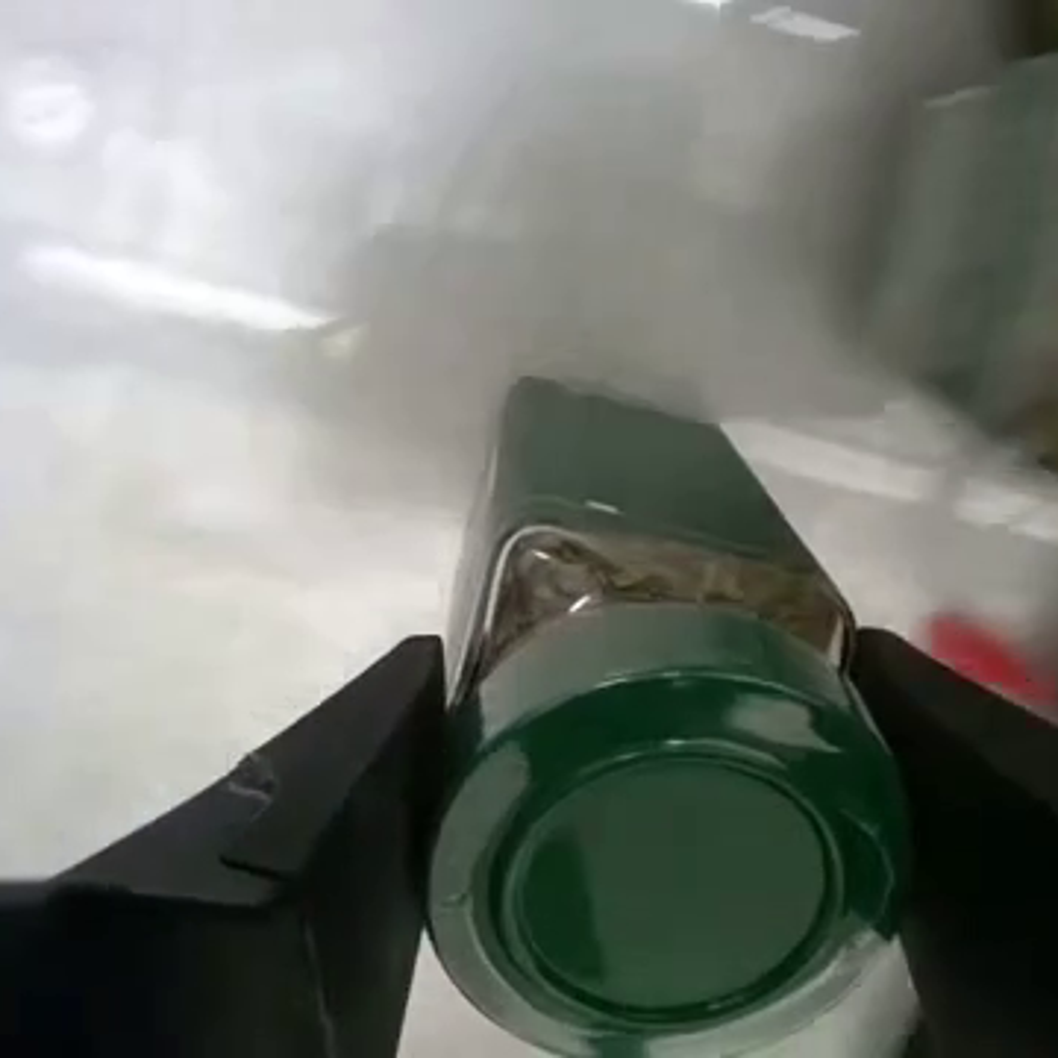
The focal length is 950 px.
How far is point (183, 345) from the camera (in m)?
0.18
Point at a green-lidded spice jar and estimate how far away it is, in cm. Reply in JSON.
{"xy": [668, 868], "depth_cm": 8.4}
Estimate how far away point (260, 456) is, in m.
0.18
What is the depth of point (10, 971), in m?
0.03
